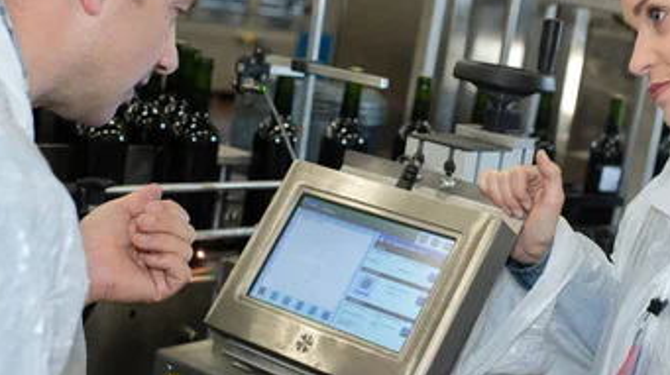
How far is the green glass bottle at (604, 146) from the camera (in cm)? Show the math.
Endpoints: (616, 97), (600, 194)
Real size ≈ 22.9 cm
Size in pixels = sqrt((616 - 600)^2 + (194 - 97)^2) = 98 px
Focal length ≈ 1080 px
Distance = focal length * real size / size in pixels = 1080 * 22.9 / 98 = 252.4 cm
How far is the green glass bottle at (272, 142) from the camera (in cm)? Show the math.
Endpoints: (279, 76), (255, 224)
Real size ≈ 30.8 cm
Size in pixels = sqrt((279 - 255)^2 + (224 - 76)^2) = 150 px
Distance = focal length * real size / size in pixels = 1080 * 30.8 / 150 = 221.8 cm
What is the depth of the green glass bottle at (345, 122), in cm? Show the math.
Endpoints: (360, 86), (325, 166)
Real size ≈ 18.6 cm
Size in pixels = sqrt((360 - 325)^2 + (166 - 86)^2) = 87 px
Distance = focal length * real size / size in pixels = 1080 * 18.6 / 87 = 230.9 cm
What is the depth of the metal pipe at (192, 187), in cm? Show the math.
Endpoints: (105, 190), (280, 185)
Real size ≈ 29.2 cm
Size in pixels = sqrt((280 - 105)^2 + (190 - 185)^2) = 175 px
Distance = focal length * real size / size in pixels = 1080 * 29.2 / 175 = 180.2 cm
